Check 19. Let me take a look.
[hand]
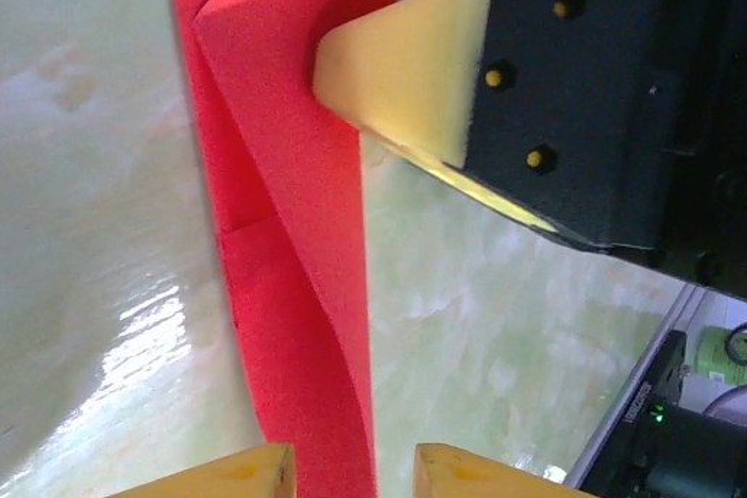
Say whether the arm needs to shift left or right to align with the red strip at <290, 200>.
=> Left.
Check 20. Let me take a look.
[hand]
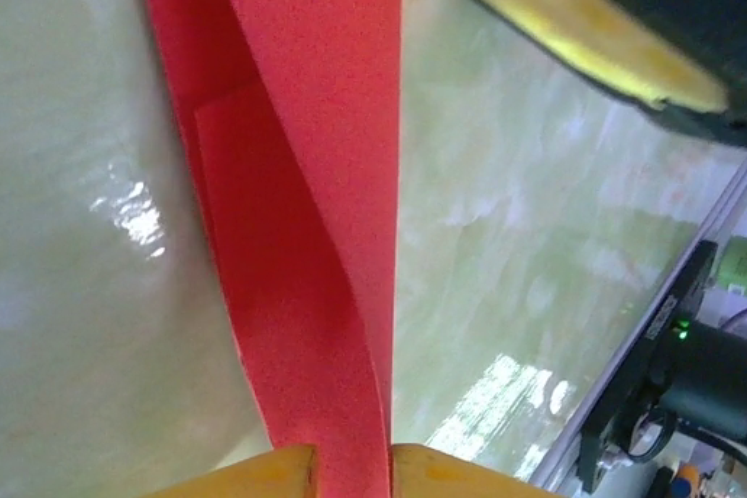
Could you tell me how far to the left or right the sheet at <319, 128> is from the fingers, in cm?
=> Left by 0.5 centimetres.
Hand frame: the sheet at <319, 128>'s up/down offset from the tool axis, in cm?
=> Up by 4.9 centimetres.
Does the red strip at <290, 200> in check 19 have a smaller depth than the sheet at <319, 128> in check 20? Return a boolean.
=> False
